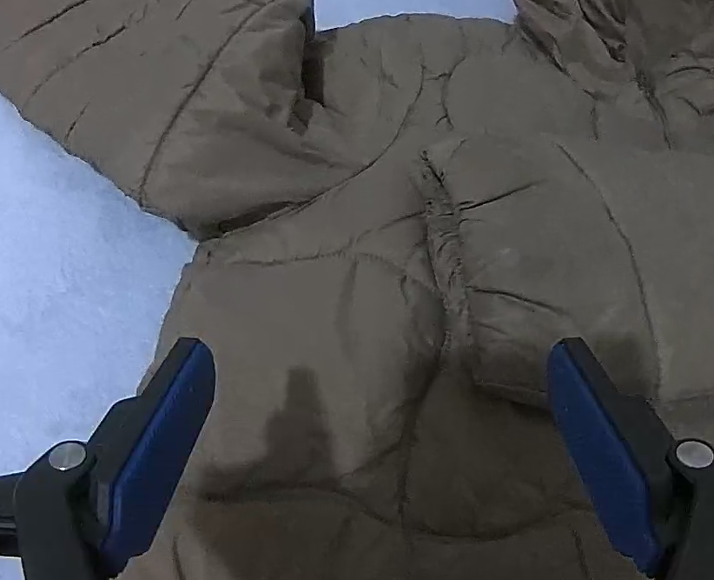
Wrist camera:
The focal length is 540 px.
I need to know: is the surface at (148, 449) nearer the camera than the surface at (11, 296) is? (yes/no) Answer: Yes.
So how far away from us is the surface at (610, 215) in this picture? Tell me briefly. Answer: Depth: 0.189 metres.
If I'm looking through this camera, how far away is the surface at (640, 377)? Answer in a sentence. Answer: Its depth is about 0.181 metres.
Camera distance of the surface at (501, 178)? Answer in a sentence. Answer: That's 0.198 metres.
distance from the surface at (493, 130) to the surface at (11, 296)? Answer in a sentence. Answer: That's roughly 0.269 metres.
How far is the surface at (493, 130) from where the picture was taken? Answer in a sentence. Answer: The surface at (493, 130) sits about 0.280 metres away.
